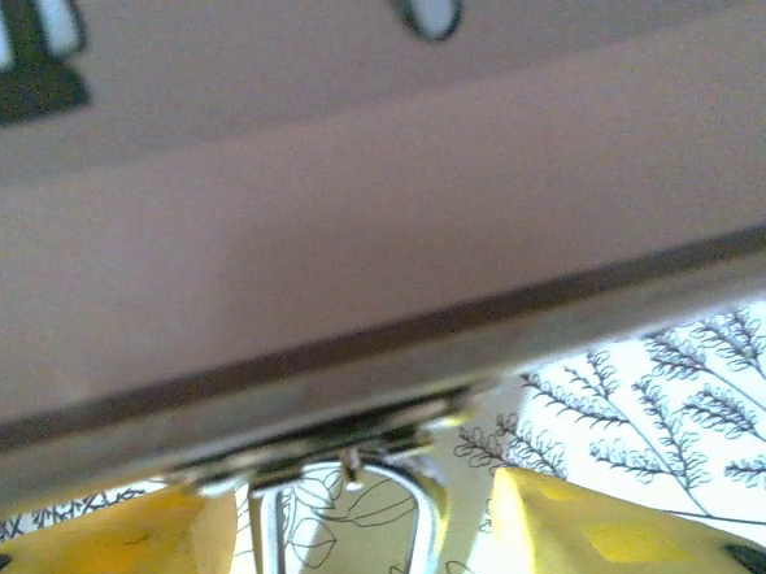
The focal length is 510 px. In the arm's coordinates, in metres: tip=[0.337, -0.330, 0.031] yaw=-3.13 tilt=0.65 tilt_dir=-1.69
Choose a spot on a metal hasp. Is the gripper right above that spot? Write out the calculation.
Metal hasp: pixel (423, 555)
Going straight down, the gripper lands at: (358, 487)
Gap right in the image ≈ 0.013 m
Gap up in the image ≈ -0.013 m
Image right, in the arm's axes = (cos(yaw), sin(yaw)) = (cos(-3.13), sin(-3.13)) = (-1.000, -0.012)
Image up, in the arm's axes = (-sin(yaw), cos(yaw)) = (0.012, -1.000)
Move = gap right · image right + gap up · image up = 0.013 · (-1.000, -0.012) + (-0.013) · (0.012, -1.000) = (-0.013, 0.013) m
Goal = tip + move = (0.337, -0.330) + (-0.013, 0.013) = (0.324, -0.317) m
Length of the move = √((-0.013)² + 0.013²) = 0.018 m
Lined up (within 0.02 m)? 0.018 < 0.02, so yes
